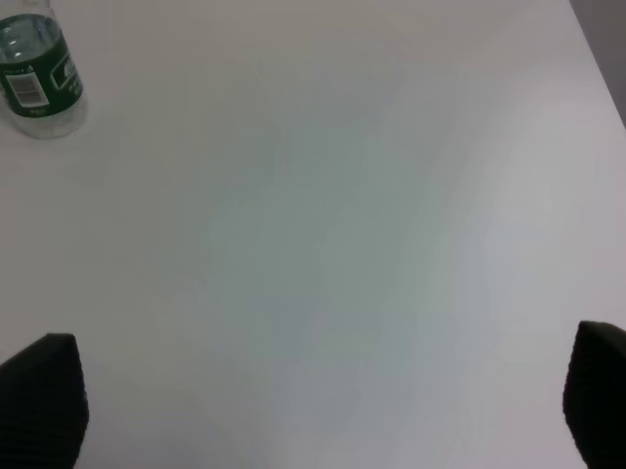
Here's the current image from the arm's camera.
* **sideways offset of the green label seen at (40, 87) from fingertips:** Left 16.8 centimeters.
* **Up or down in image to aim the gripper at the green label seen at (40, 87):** Up.
